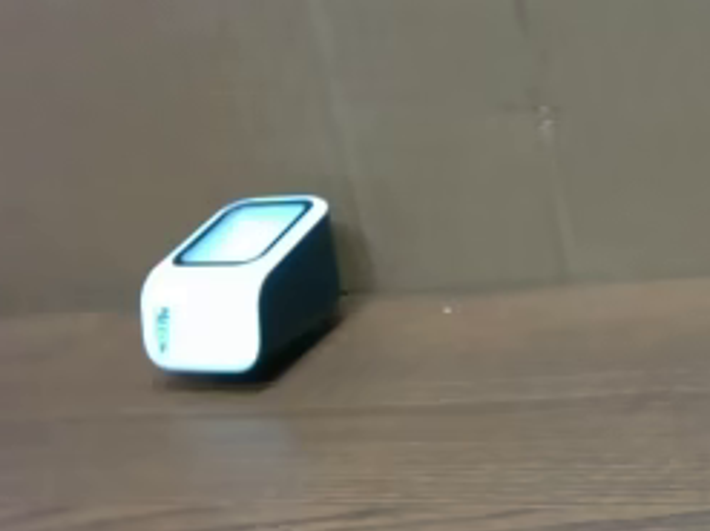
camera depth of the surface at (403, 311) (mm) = 661
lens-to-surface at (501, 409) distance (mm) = 502
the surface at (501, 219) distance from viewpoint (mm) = 644
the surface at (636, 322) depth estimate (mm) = 556
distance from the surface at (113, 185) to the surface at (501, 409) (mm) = 400
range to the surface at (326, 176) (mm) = 689
